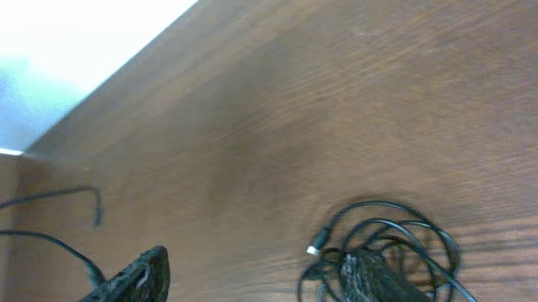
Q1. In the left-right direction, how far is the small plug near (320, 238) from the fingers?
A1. The off-center distance of the small plug near (320, 238) from the gripper centerline is 1.9 in right.

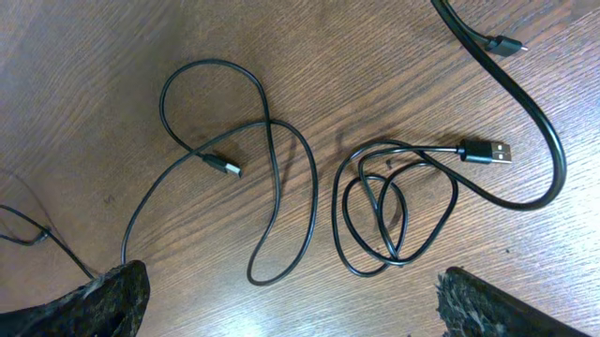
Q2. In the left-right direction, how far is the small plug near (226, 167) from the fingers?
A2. The off-center distance of the small plug near (226, 167) from the gripper centerline is 2.3 in left.

